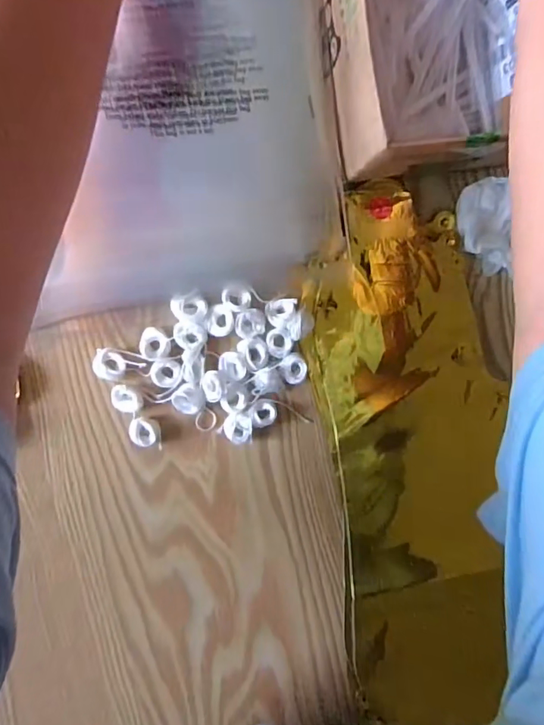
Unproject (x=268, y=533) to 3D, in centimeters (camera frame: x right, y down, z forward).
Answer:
(-0.2, 12.5, 34.5)

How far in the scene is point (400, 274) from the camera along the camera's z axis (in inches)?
13.10

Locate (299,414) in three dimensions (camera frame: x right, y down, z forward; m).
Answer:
(0.020, 0.038, 0.342)

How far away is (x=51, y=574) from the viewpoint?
0.326m

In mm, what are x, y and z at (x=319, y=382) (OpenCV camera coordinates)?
(34, 14, 341)

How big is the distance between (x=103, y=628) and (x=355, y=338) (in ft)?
0.902

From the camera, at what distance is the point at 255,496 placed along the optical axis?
0.340 m

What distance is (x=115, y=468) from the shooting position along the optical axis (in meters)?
0.328

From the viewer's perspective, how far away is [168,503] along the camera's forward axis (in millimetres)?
332

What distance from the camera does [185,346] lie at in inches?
12.45

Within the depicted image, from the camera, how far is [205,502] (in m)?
0.337

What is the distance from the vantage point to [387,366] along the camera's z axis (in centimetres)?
34.1

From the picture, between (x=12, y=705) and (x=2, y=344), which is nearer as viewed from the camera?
(x=2, y=344)

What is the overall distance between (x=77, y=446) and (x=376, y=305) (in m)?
0.229

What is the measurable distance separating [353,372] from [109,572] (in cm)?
22.3

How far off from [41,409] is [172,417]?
0.087 meters

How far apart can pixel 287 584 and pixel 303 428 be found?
0.387 ft

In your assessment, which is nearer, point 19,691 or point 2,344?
point 2,344

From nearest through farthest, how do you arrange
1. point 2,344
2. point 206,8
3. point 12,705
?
point 2,344, point 206,8, point 12,705

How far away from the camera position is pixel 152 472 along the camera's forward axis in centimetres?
32.9

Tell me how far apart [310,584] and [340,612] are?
3.3 centimetres

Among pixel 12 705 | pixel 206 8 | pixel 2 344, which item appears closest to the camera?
pixel 2 344

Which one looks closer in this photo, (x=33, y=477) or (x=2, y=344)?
(x=2, y=344)
